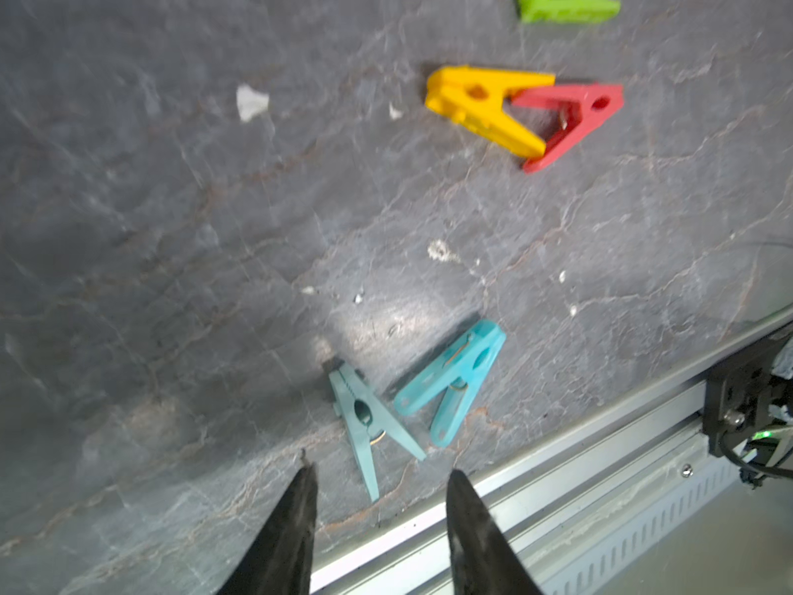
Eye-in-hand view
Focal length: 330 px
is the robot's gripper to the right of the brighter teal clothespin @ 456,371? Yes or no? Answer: no
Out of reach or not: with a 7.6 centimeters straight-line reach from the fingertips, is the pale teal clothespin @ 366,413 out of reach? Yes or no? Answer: no
